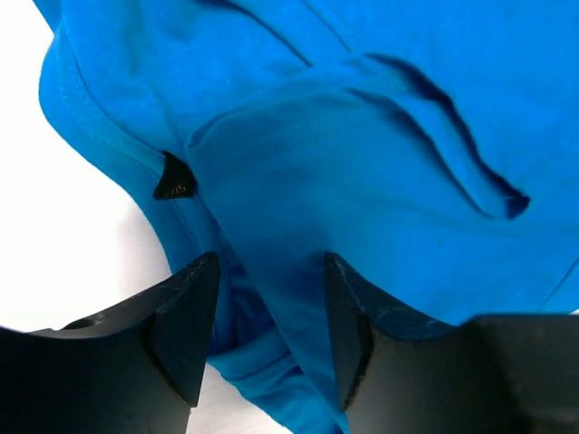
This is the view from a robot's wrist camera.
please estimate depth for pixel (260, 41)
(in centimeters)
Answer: around 12.5 centimeters
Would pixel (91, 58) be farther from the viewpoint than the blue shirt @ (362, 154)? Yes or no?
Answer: no
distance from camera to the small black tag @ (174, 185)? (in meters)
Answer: around 0.129 meters
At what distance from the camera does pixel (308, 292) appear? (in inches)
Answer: around 5.9 inches
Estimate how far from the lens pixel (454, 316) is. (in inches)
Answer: around 6.5 inches
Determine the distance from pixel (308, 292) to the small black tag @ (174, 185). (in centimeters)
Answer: around 7.0 centimeters
